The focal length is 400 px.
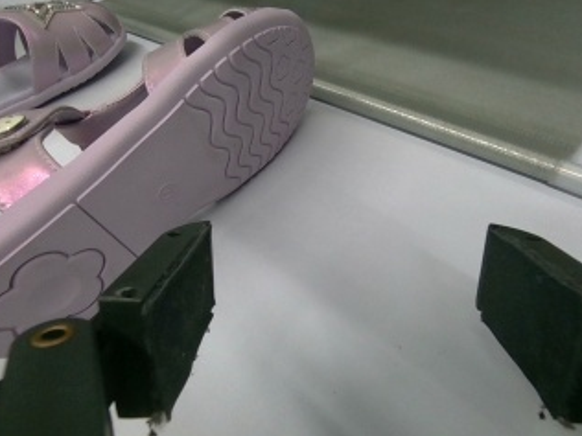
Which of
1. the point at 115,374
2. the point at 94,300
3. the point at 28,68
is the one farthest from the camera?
the point at 28,68

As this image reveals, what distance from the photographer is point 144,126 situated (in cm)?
13.5

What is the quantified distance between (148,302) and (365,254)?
0.345 feet

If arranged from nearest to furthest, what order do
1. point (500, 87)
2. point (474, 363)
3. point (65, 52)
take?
point (474, 363) < point (500, 87) < point (65, 52)

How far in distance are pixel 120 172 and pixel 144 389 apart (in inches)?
3.35

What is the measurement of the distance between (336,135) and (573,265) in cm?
14.6

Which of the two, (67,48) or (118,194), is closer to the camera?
(118,194)

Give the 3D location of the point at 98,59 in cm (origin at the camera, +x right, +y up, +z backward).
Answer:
(-13.5, 11.2, -28.6)

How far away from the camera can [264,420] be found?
12.5cm

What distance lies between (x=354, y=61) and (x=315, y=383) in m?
0.195

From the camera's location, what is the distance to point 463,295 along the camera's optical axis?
0.139 meters

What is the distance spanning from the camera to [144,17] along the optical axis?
34.1 centimetres

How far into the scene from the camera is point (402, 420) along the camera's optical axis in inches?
4.62

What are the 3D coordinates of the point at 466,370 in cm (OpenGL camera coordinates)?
(5.5, -4.8, -12.3)

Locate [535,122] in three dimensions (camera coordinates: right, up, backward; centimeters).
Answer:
(11.7, 4.6, -18.6)

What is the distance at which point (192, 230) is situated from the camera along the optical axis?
94 millimetres

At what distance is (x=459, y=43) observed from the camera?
0.241m

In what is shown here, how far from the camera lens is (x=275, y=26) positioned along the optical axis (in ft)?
0.520

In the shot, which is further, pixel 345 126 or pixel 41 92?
pixel 41 92

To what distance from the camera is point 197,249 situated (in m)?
0.089

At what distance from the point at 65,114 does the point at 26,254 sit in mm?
68

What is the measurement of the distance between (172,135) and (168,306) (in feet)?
0.279

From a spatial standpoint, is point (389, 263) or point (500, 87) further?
point (500, 87)
